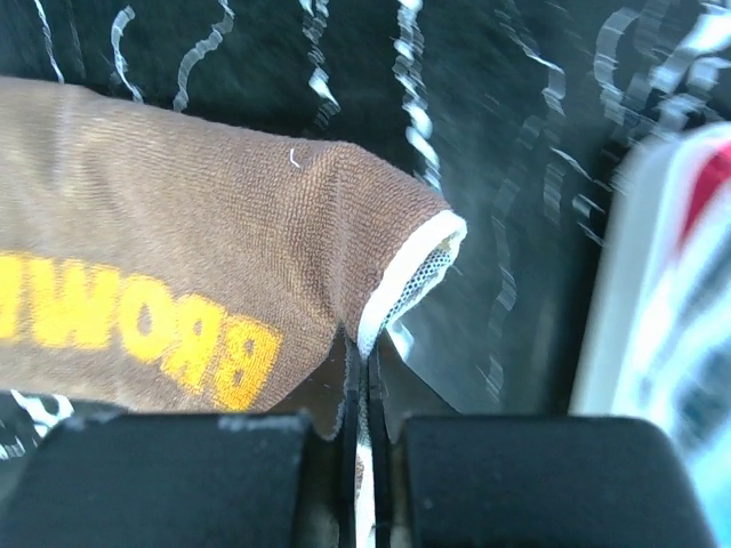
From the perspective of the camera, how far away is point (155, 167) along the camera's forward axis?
152mm

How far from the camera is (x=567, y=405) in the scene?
23.2 centimetres

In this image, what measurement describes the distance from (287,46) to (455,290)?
0.12 metres

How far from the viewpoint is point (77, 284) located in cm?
17.7

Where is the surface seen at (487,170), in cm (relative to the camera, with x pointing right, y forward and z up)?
(5.0, 19.2, 4.6)

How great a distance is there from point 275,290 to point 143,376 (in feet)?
0.25

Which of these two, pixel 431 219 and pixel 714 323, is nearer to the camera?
pixel 431 219

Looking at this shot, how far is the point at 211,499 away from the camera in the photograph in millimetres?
30

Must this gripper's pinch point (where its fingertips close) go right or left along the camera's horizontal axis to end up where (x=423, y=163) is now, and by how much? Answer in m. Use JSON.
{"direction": "right", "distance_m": 0.024}

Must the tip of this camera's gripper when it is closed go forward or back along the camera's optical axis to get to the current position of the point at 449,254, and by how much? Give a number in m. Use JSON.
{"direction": "back", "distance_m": 0.018}

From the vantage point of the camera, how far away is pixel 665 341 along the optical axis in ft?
0.53

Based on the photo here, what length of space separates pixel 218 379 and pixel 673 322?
0.552ft

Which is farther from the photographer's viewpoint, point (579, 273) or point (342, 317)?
point (579, 273)

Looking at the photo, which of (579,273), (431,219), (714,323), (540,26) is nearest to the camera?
(431,219)

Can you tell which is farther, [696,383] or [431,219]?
[696,383]

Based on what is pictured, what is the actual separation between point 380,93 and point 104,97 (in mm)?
104

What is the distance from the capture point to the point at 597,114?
18.6 cm

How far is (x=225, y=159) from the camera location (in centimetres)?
14.5

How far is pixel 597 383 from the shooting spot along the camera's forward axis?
0.19 m

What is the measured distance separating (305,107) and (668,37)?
14.8cm

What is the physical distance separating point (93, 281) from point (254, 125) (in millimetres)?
90

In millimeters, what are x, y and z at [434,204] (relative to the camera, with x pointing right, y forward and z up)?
(17, 121, 20)

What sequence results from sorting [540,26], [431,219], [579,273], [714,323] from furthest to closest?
[579,273], [540,26], [714,323], [431,219]

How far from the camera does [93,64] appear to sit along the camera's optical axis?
0.565ft

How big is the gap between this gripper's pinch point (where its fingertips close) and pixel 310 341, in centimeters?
1.9

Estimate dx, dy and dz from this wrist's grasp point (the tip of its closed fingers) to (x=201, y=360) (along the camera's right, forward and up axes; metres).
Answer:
(-0.063, 0.023, -0.012)

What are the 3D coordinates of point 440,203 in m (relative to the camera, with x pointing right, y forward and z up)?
(0.019, 0.122, 0.021)
